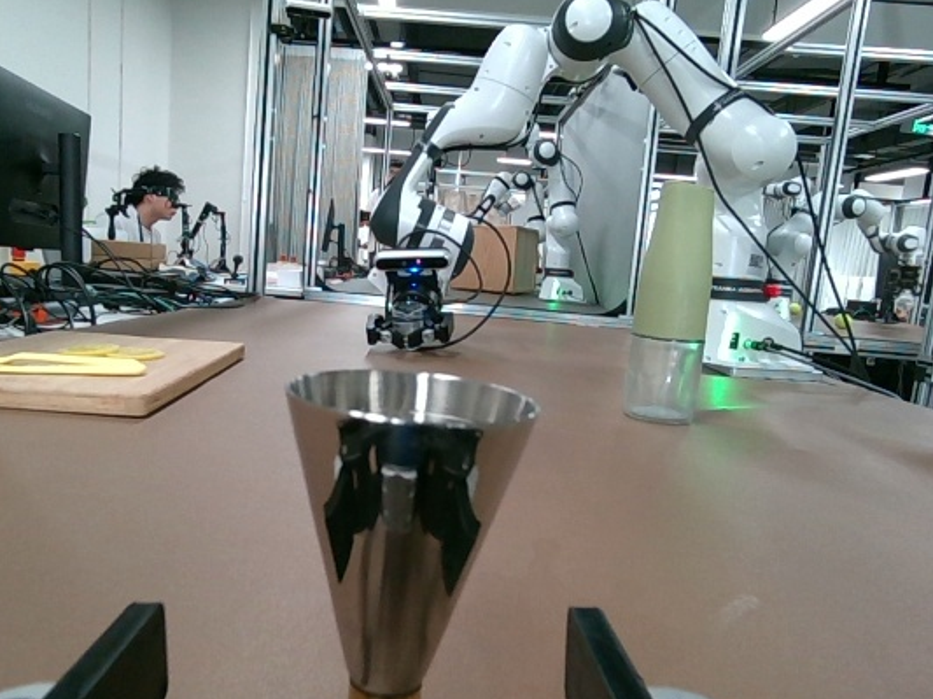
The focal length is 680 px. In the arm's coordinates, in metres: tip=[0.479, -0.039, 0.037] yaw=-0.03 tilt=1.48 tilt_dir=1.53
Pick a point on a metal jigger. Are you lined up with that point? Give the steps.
Metal jigger: pixel (408, 452)
Where the gripper would land, going straight down: below the picture
Gap right in the picture ≈ 0.006 m
Gap up in the picture ≈ -0.035 m (measured in the arm's xy plane; from this camera angle, the point appears above the landing spot)
Picture right, in the arm's axes = (cos(yaw), sin(yaw)) = (cos(-0.03), sin(-0.03)) = (1.000, -0.030)
Picture up, in the arm's axes = (-sin(yaw), cos(yaw)) = (0.030, 1.000)
Move = gap right * picture right + gap up * picture up = 0.006 * (1.000, -0.030) + (-0.035) * (0.030, 1.000) = (0.005, -0.035) m
Target = tip + move = (0.479, -0.039) + (0.005, -0.035) = (0.484, -0.074) m
Length of the move = sqrt(0.005^2 + (-0.035)^2) = 0.035 m
Lined up (within 0.02 m)? 0.035 >= 0.02, so no
